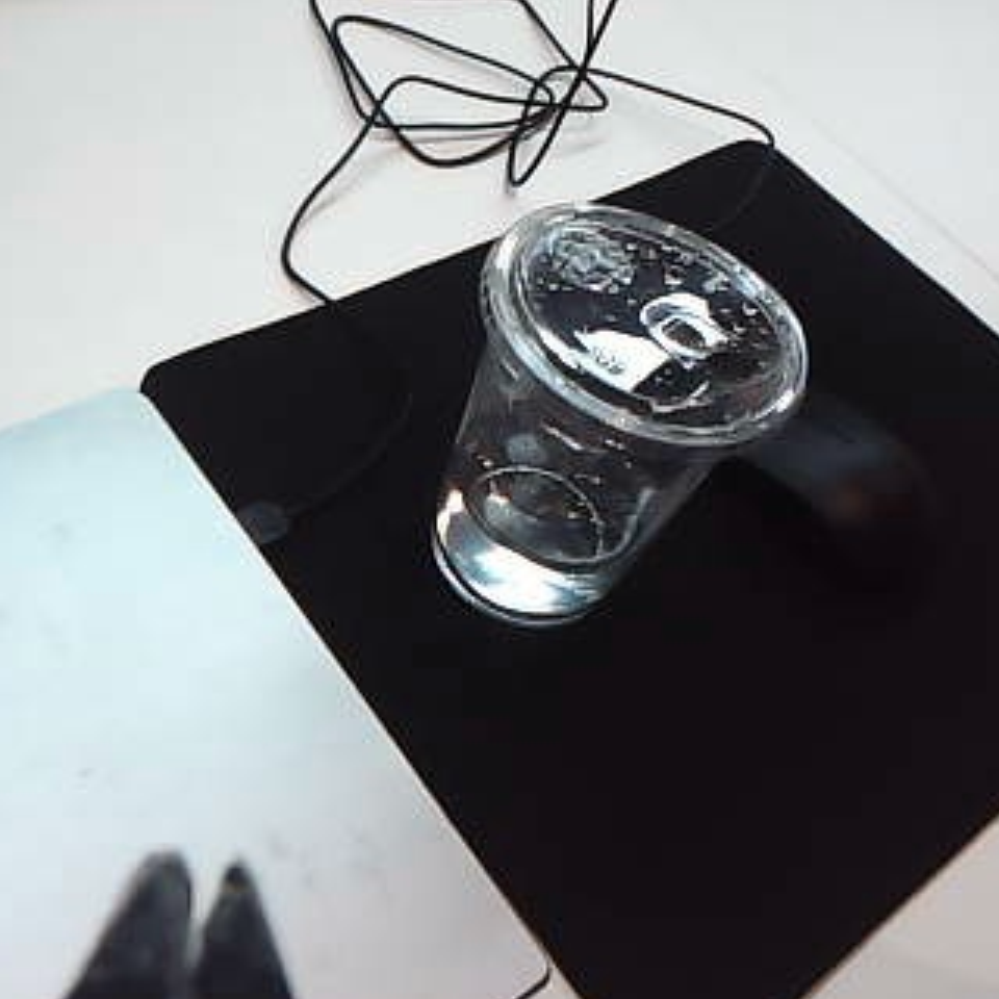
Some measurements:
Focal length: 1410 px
how far forward along the gripper's pointing direction is the cup at (641, 357) relative to the finger tips
Options: 124.6 cm | 75.6 cm | 45.9 cm | 27.9 cm
27.9 cm
How big is the sideways gap from the hand to the cup at (641, 357), and which way?
Options: 9.1 cm to the right | 9.1 cm to the left
9.1 cm to the right
